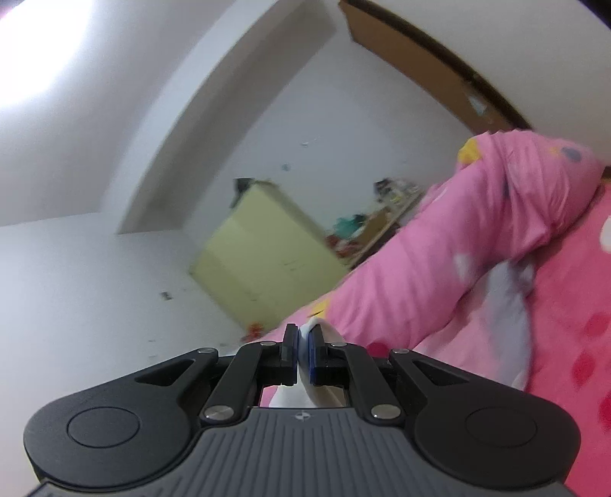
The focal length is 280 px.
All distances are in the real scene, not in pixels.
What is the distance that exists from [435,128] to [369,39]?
99.3cm

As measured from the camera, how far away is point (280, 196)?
2.40m

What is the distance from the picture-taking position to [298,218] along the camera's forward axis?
2.26 metres

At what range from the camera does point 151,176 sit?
81.95 inches

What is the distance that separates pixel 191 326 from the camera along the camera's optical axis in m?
2.04

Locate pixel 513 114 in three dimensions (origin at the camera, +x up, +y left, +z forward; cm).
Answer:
(92.1, -129.0, 123.2)

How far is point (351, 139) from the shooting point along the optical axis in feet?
7.48

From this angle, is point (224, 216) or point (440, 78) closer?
point (440, 78)

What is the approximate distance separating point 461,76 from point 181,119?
2019 millimetres

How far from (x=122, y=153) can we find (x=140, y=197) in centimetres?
44.1

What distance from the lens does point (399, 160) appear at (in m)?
2.21

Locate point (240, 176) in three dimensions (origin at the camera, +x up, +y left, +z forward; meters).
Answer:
(0.836, 0.615, 2.602)

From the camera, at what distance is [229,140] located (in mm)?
2543

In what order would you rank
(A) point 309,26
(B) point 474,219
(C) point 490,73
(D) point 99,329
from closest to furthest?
(B) point 474,219 < (C) point 490,73 < (D) point 99,329 < (A) point 309,26

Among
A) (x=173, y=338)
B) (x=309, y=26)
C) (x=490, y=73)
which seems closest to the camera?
(x=490, y=73)

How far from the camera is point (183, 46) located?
5.223ft

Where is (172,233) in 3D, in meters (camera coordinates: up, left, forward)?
(0.314, 1.378, 2.747)

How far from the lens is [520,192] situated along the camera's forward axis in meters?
0.42

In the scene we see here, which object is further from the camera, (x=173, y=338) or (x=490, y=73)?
(x=173, y=338)

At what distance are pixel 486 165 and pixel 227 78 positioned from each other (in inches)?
85.16

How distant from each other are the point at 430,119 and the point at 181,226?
267.1 centimetres

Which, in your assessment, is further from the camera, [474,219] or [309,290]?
[309,290]

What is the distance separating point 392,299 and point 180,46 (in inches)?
92.06
